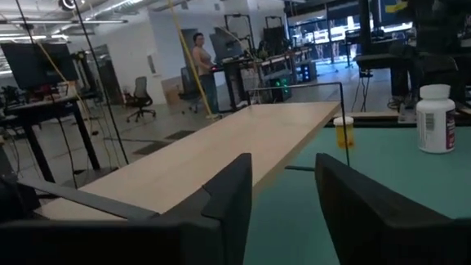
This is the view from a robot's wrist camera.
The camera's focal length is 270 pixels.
- Whats the length of the white headache bottle
(in cm)
- 13.7 cm.
